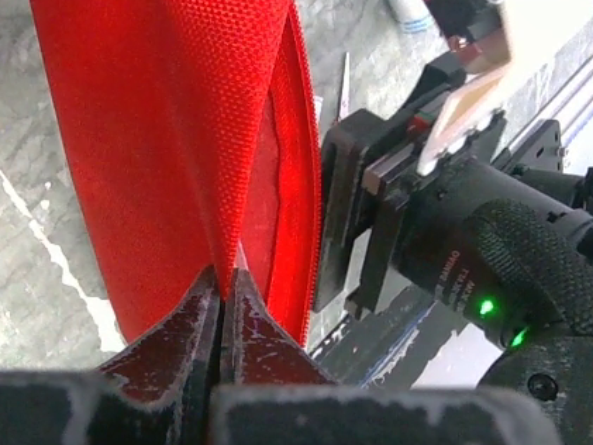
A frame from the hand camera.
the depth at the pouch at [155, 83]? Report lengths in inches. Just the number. 5.2
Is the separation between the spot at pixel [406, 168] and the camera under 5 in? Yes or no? no
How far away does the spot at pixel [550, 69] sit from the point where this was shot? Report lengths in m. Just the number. 0.559
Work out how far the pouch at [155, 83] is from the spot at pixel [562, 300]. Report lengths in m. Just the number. 0.138
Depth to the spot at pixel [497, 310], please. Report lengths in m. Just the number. 0.200
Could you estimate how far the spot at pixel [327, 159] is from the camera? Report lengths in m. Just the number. 0.202
